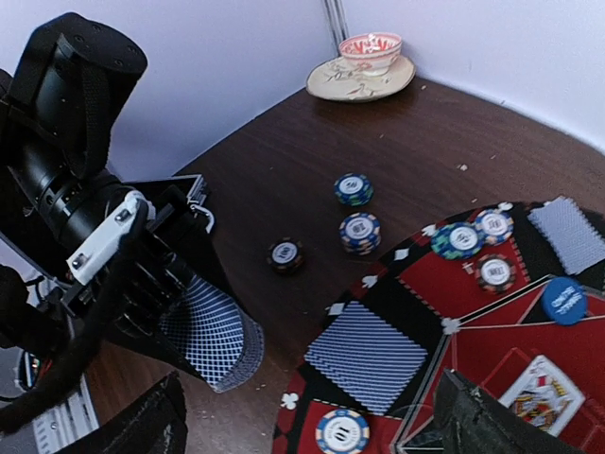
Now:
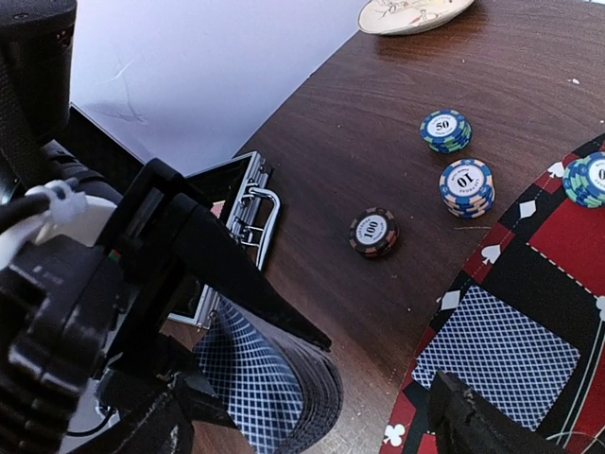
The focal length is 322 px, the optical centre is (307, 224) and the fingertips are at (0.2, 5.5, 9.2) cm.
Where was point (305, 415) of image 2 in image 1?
[241, 358]
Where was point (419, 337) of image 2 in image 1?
[310, 332]
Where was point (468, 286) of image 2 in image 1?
[350, 300]
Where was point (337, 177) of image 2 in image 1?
[263, 209]
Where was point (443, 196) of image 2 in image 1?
[341, 236]
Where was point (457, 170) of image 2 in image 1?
[354, 220]
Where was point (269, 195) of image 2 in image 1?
[207, 213]
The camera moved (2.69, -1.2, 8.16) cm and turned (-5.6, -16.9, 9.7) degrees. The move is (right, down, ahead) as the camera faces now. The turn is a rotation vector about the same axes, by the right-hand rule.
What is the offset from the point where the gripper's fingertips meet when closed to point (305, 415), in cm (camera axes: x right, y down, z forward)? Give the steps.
In image 1: (241, 358)
Lens distortion: too large to triangulate
Depth ≈ 9.5 cm
Right of the camera ≈ 0.0 cm
Down from the camera ≈ 6.5 cm
From the fingertips = (right, down, depth) - fingertips = (0.0, 6.5, 9.5) - (0.2, 5.5, 9.2) = (-0.2, 1.0, 0.3) cm
Between the fingers? maybe
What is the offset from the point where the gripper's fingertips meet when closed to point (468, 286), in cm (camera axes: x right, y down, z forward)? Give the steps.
In image 1: (350, 300)
Lens distortion: too large to triangulate
Depth ≈ 18.9 cm
Right of the camera ≈ 10.5 cm
Down from the camera ≈ 4.0 cm
From the fingertips = (right, down, depth) - fingertips = (10.5, 4.0, 18.9) - (0.2, 5.5, 9.2) = (10.3, -1.5, 9.7) cm
Between the fingers? no
